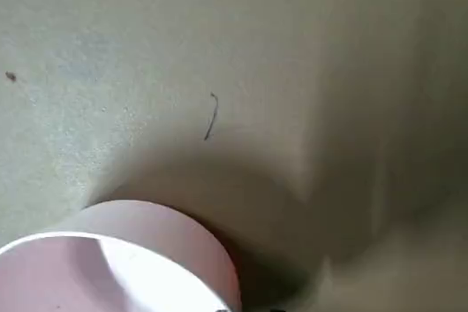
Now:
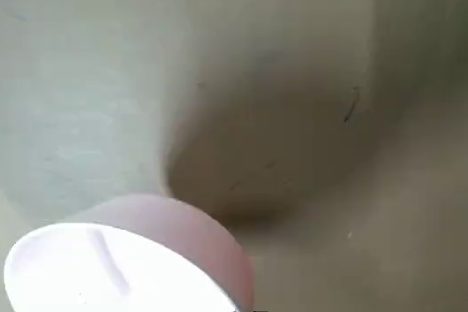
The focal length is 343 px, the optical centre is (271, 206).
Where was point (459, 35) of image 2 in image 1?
[344, 30]
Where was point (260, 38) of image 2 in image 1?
[72, 16]
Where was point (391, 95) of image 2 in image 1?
[260, 109]
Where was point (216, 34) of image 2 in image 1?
[10, 5]
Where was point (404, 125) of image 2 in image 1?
[283, 150]
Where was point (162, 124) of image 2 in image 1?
out of view
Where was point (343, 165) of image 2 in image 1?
[209, 196]
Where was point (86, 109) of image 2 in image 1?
out of view
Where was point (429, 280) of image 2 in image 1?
out of view
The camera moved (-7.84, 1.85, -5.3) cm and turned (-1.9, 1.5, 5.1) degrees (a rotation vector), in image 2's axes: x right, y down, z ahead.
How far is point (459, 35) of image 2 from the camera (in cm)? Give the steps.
Match in image 1: (344, 30)
Lens distortion: small
With the camera's turn undone = (344, 30) rotated by (1.9, -1.5, -5.1) degrees = (319, 11)
Parallax in x = 319 − 459 = -140 px
Pixels from centre = 319 − 271 = 48 px
Depth = (focal length × move right − pixels from centre × move ahead) ÷ parallax = (343 × (-7.84) − 48 × (-5.3)) ÷ (-140) = (-2689.12 − (-254.4)) ÷ (-140) = -2434.72 ÷ (-140) = 17.4 cm
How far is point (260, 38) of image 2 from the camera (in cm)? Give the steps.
Match in image 1: (72, 16)
Lens distortion: small
With the camera's turn undone = (72, 16) rotated by (1.9, -1.5, -5.1) degrees = (39, 17)
Parallax in x = 39 − 260 = -221 px
Pixels from centre = 39 − 271 = -232 px
Depth = (focal length × move right − pixels from centre × move ahead) ÷ parallax = (343 × (-7.84) − (-232) × (-5.3)) ÷ (-221) = (-2689.12 − 1229.6) ÷ (-221) = -3918.72 ÷ (-221) = 17.7 cm
